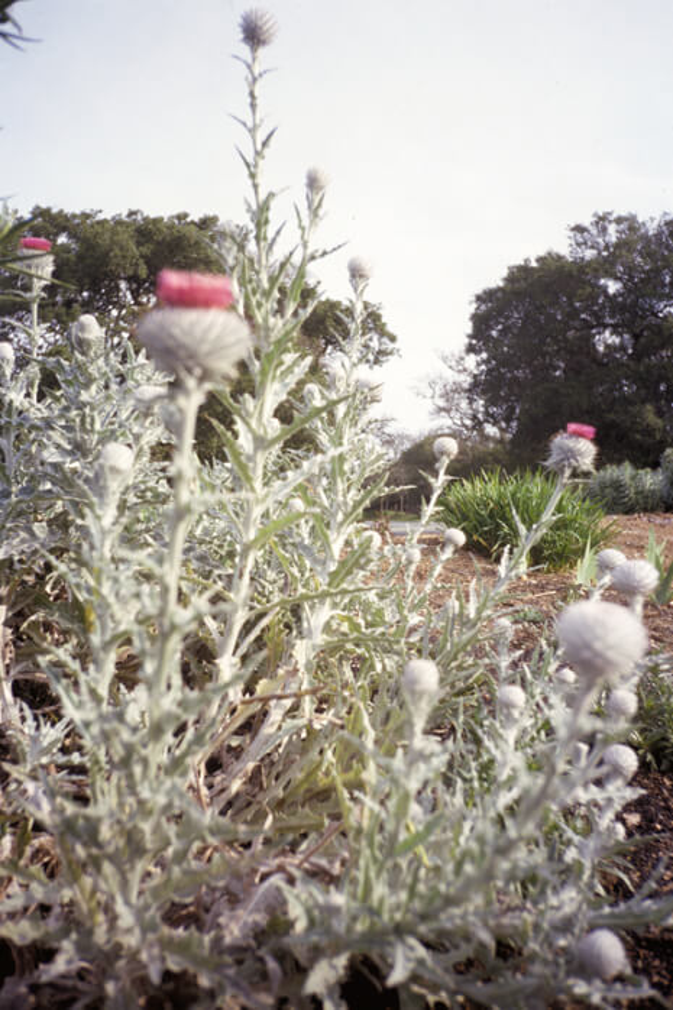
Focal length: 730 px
The length of the green grassy clump at [526, 504] is what? I need it in feet. Round it. Just the number.
3
How far into the scene is the green grassy clump at [526, 504], counting from the camera? I need it in feet. Round it. Just the number.
13
